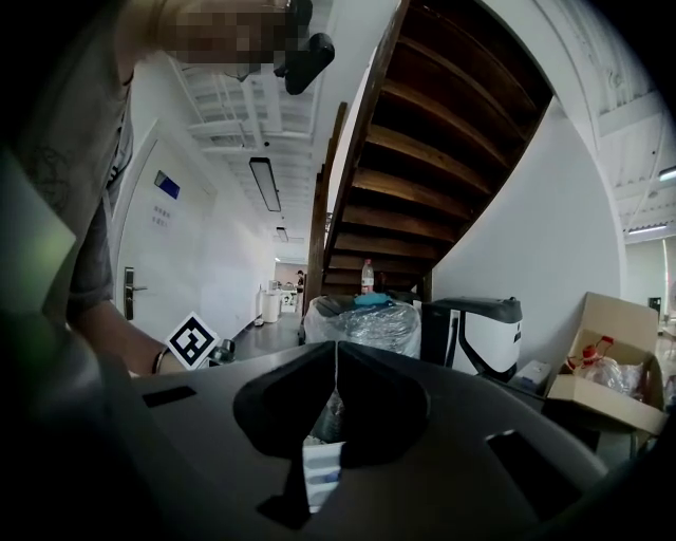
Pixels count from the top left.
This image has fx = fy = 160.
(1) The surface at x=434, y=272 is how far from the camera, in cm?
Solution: ~172.4 centimeters
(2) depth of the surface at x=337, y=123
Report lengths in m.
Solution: ~0.924 meters
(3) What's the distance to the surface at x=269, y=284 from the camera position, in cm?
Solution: ~432.5 centimeters
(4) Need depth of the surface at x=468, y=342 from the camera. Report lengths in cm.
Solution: ~74.9 centimeters
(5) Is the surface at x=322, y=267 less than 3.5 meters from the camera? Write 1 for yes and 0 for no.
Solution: 1
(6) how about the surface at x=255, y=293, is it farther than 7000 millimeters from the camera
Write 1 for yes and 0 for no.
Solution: 0
